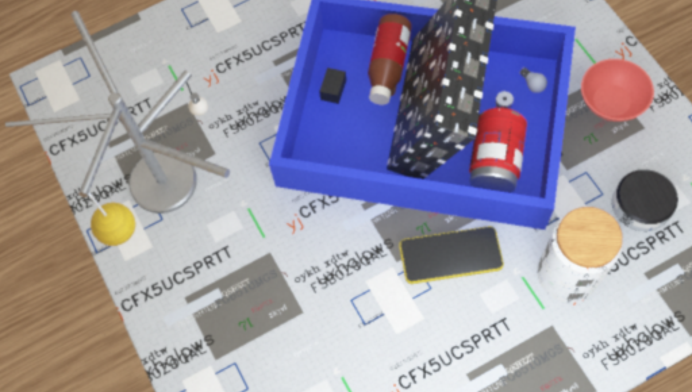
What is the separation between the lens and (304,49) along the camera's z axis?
127.8 centimetres

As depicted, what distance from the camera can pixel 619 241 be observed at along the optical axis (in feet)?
3.45

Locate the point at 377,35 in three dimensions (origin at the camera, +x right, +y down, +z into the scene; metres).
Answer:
(0.047, -0.240, 1.281)

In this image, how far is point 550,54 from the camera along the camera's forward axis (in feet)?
4.34

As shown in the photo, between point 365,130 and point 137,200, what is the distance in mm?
360

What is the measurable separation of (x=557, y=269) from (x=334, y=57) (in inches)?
19.80

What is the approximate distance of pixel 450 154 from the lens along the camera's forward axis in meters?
1.16

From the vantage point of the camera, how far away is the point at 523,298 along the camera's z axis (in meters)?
1.18

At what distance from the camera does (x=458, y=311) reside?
117.6 cm

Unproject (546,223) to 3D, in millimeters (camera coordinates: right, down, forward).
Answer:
(283, 39, 1198)

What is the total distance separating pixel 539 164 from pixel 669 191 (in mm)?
183

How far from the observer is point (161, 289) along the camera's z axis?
1211 mm

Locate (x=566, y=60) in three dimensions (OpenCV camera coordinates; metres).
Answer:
(0.322, -0.198, 1.247)

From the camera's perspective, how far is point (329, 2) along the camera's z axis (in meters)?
1.31

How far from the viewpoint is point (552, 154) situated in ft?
3.89
